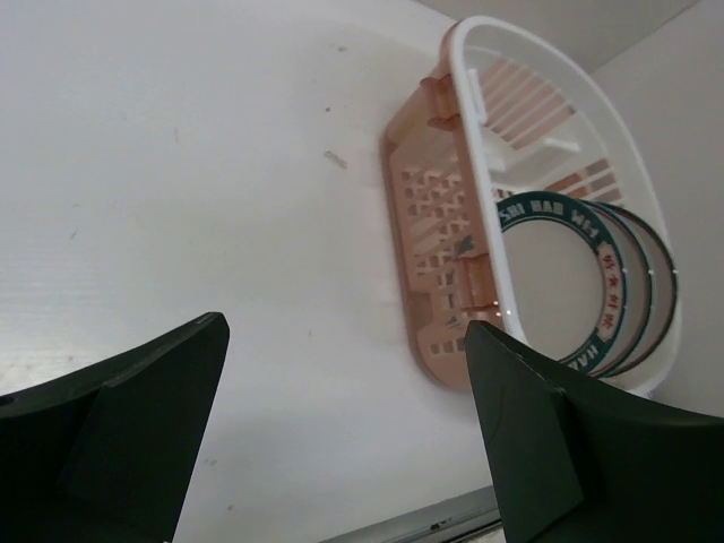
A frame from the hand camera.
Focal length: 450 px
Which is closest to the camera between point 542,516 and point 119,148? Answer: I'd say point 542,516.
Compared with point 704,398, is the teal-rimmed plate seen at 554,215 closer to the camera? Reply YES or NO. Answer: YES
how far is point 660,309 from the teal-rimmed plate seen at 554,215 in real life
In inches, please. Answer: approx 4.9 in
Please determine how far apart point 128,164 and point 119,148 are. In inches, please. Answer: It's about 0.6 in.
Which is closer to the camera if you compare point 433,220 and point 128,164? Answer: Looks like point 128,164.
